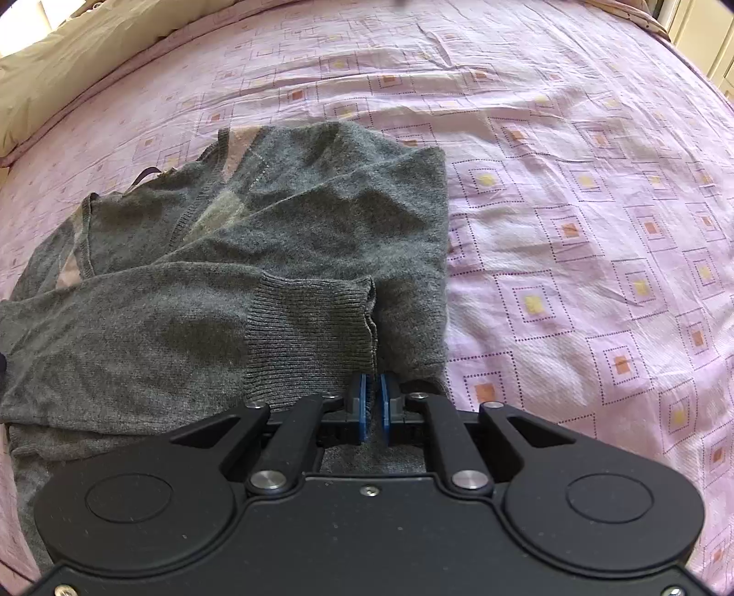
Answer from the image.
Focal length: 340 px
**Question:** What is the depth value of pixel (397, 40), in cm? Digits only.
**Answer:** 27.4

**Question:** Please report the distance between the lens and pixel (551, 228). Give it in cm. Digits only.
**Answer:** 18.1

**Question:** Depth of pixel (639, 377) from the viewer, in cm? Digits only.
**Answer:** 14.2

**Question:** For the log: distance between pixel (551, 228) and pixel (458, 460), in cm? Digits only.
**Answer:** 16.7

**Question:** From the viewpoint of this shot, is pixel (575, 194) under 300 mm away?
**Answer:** Yes.

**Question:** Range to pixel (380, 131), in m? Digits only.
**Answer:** 0.225

